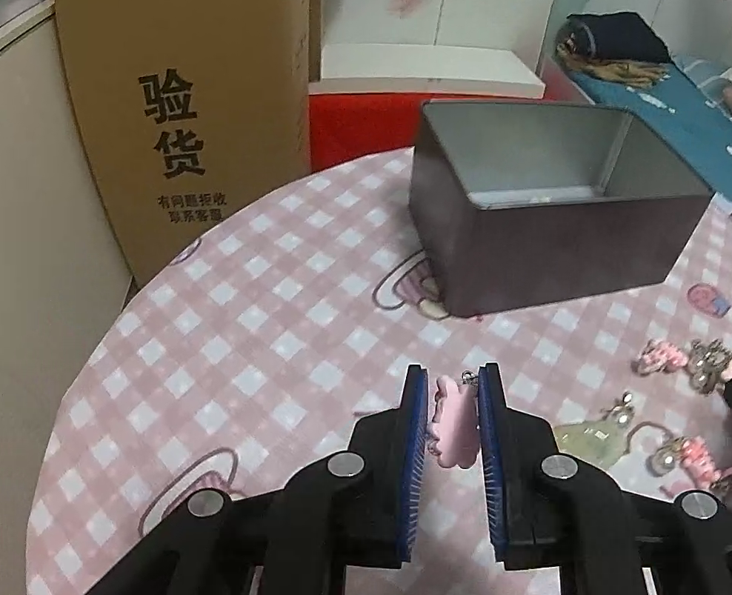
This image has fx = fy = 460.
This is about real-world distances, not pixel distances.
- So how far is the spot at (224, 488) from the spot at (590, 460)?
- 14.7 centimetres
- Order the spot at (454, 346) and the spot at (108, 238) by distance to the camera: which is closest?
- The spot at (454, 346)
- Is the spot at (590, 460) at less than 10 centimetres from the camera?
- No
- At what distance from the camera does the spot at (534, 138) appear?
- 25.4 centimetres
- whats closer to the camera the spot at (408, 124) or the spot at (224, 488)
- The spot at (224, 488)
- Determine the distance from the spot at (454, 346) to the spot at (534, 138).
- 14.1 centimetres
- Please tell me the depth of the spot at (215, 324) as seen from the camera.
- 21.9 centimetres
